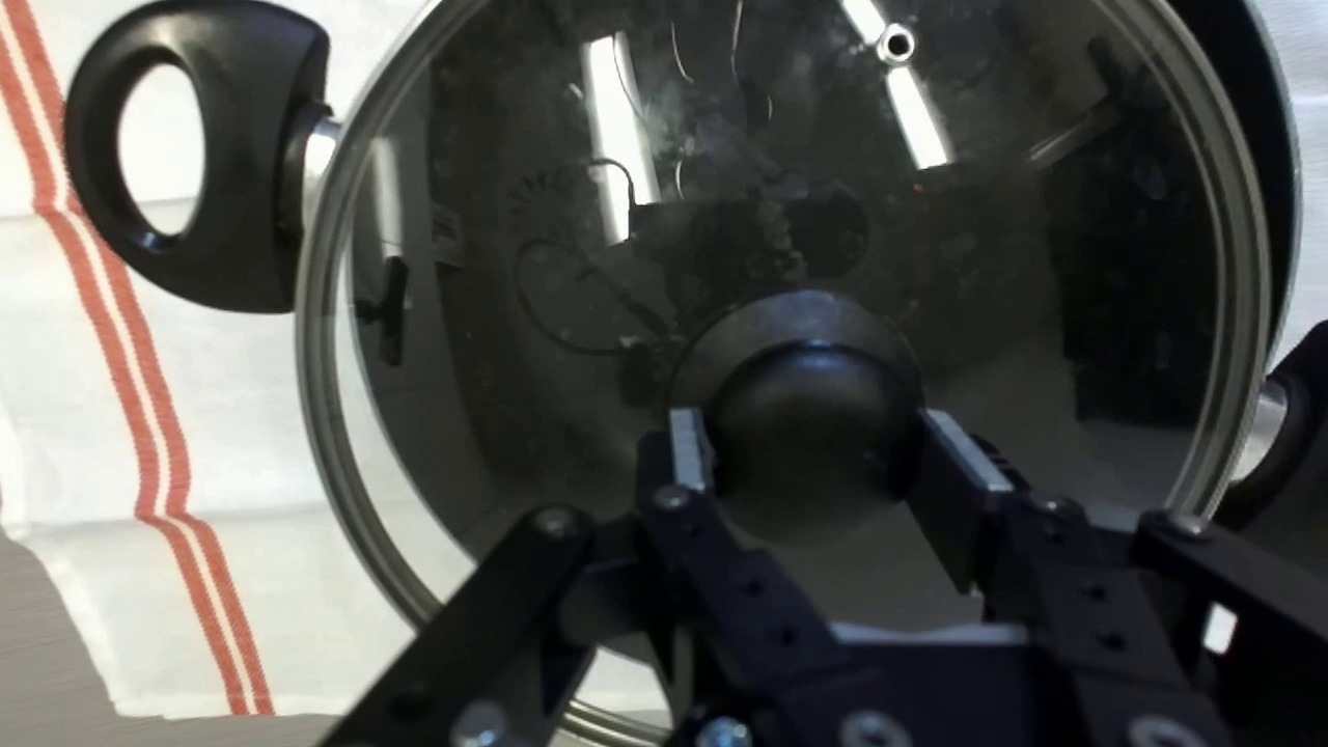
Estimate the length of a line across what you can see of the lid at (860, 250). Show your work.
True span ≈ 25.6 cm
Endpoints: (300, 328), (1255, 196)
Span in pixels = sqrt((1255 - 300)^2 + (328 - 196)^2) = 964 px
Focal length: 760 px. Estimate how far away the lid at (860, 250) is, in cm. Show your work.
Depth = focal length * true span / span in pixels = 760 * 25.6 / 964 = 20.2 cm
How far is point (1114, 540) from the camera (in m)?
0.123
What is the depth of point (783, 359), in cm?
16.8
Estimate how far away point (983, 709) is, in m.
0.087
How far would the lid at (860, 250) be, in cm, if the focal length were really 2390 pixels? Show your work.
Depth = focal length * true span / span in pixels = 2390 * 25.6 / 964 = 63.5 cm
